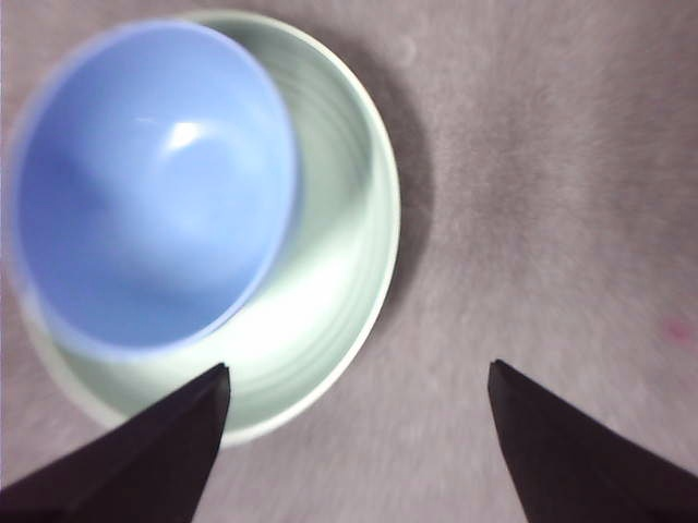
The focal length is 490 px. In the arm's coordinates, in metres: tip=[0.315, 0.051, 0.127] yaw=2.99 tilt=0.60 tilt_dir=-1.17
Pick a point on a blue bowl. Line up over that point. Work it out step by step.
Blue bowl: at (156, 168)
Going straight down, the gripper lands at: (433, 355)
Error right in the image ≈ -0.143 m
Error up in the image ≈ 0.094 m
Image right, in the arm's axes = (cos(yaw), sin(yaw)) = (cos(2.99), sin(2.99)) = (-0.989, 0.151)
Image up, in the arm's axes = (-sin(yaw), cos(yaw)) = (-0.151, -0.989)
Move = error right × image right + error up × image up = -0.143 × (-0.989, 0.151) + 0.094 × (-0.151, -0.989) = (0.127, -0.115) m
New position = tip + move = (0.315, 0.051) + (0.127, -0.115) = (0.442, -0.064) m
Length of the move = √(0.127² + (-0.115)²) = 0.171 m
Lined up to begin with (within 0.02 m)? 0.171 ≥ 0.02, so no
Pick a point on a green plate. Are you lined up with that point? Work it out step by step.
Green plate: at (295, 338)
Going straight down, the gripper lands at: (433, 355)
Error right in the image ≈ -0.065 m
Error up in the image ≈ 0.006 m
Image right, in the arm's axes = (cos(yaw), sin(yaw)) = (cos(2.99), sin(2.99)) = (-0.989, 0.151)
Image up, in the arm's axes = (-sin(yaw), cos(yaw)) = (-0.151, -0.989)
Move = error right × image right + error up × image up = -0.065 × (-0.989, 0.151) + 0.006 × (-0.151, -0.989) = (0.063, -0.016) m
New position = tip + move = (0.315, 0.051) + (0.063, -0.016) = (0.378, 0.035) m
Length of the move = √(0.063² + (-0.016)²) = 0.065 m
Lined up (within 0.02 m)? 0.065 ≥ 0.02, so no
